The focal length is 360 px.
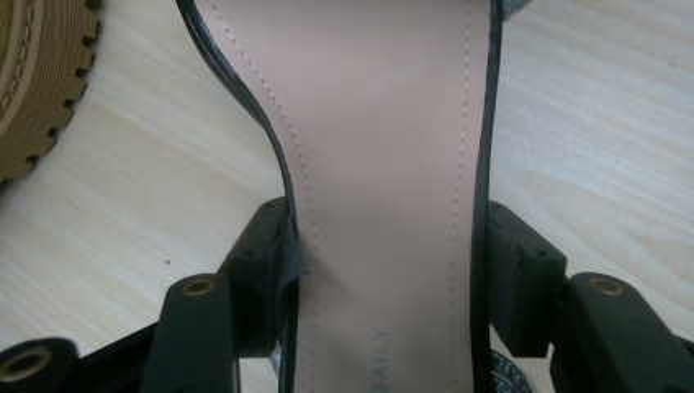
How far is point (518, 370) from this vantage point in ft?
0.362

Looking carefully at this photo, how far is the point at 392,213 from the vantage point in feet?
0.267

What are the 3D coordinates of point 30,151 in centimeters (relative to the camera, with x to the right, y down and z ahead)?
(-17.2, -2.4, 19.2)

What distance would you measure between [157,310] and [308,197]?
0.156 meters

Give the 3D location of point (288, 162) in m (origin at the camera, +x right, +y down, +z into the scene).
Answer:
(-0.013, -0.008, 0.083)

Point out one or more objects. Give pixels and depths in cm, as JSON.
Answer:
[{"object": "black high-heeled sandal", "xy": [383, 123], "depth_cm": 8.0}]

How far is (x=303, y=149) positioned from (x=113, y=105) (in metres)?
0.168

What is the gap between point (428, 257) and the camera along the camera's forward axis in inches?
3.24

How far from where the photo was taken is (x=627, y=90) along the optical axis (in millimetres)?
148

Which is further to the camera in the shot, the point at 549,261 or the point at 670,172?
the point at 670,172

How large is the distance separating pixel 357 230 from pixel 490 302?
3.6cm

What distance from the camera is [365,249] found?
83 millimetres

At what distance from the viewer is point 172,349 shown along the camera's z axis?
51 mm

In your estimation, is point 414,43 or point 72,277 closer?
point 414,43

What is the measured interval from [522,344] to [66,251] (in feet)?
0.775

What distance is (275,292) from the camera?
0.077 metres

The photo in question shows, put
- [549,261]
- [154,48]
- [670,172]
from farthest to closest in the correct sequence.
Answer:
[154,48]
[670,172]
[549,261]

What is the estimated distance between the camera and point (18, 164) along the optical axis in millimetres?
193
